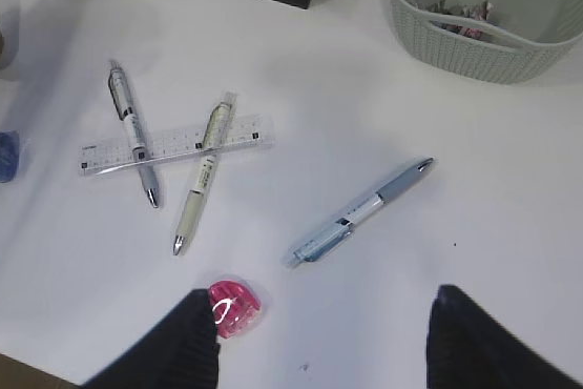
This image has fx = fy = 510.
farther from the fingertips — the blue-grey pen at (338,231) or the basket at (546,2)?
The basket
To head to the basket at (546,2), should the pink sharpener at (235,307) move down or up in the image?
Up
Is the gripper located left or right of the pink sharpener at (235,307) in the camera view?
Right
